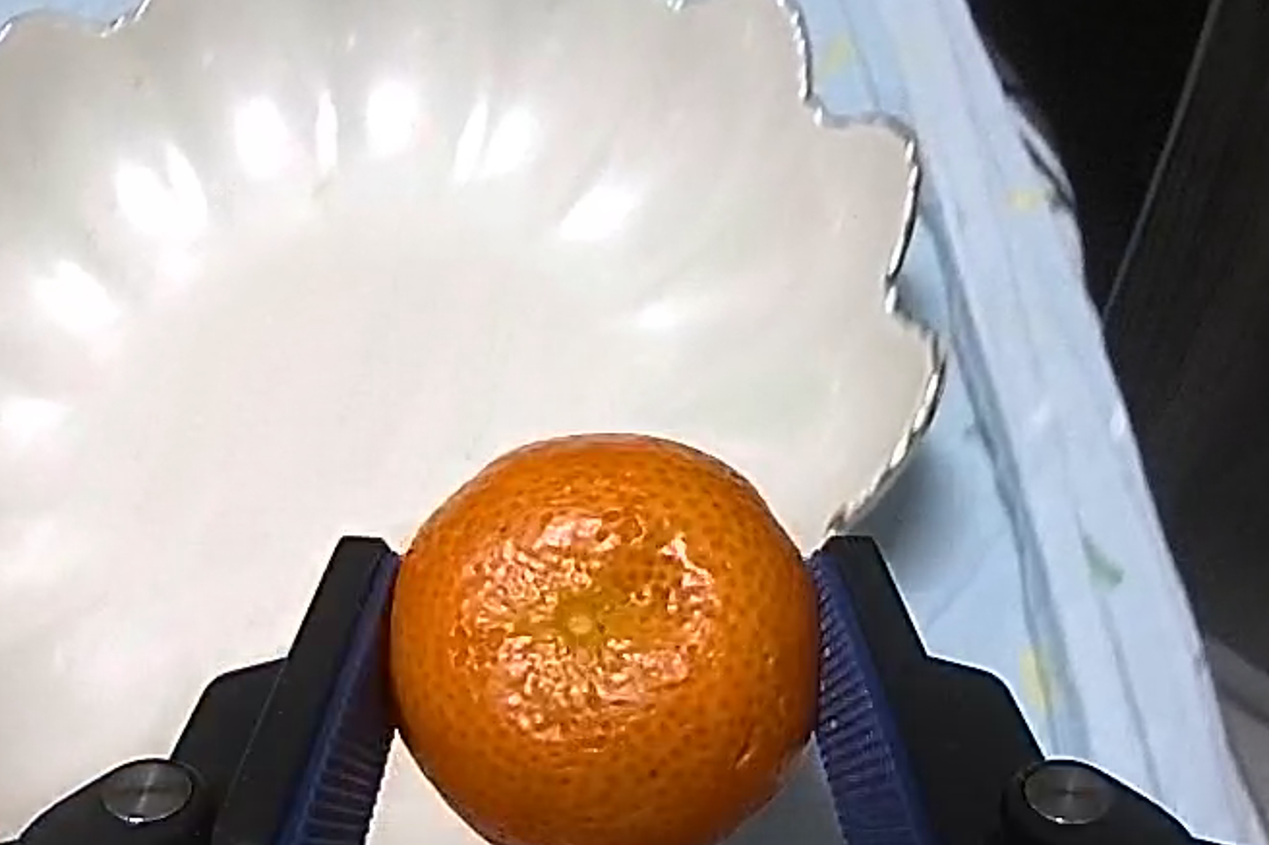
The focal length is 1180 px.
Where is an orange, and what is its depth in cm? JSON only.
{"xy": [602, 650], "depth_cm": 9.2}
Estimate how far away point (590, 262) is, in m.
0.314
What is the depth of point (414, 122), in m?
0.343
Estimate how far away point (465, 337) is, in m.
0.309
